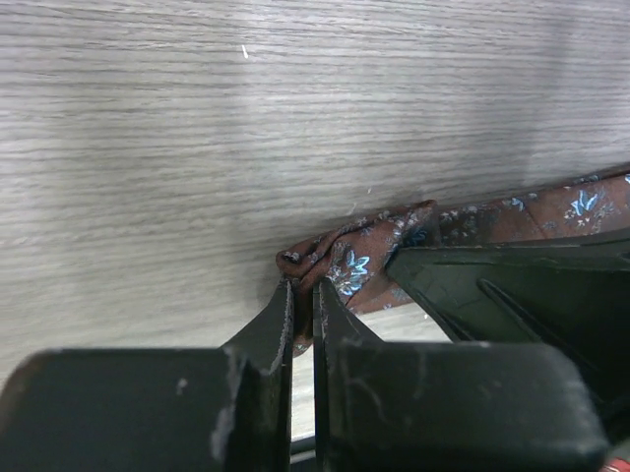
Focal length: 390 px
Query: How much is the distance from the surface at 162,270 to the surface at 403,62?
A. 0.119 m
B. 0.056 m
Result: A.
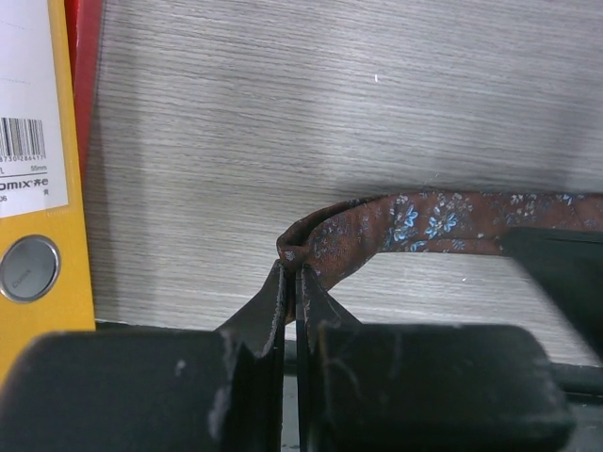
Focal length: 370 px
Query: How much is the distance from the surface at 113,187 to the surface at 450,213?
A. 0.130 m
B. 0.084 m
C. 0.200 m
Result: C.
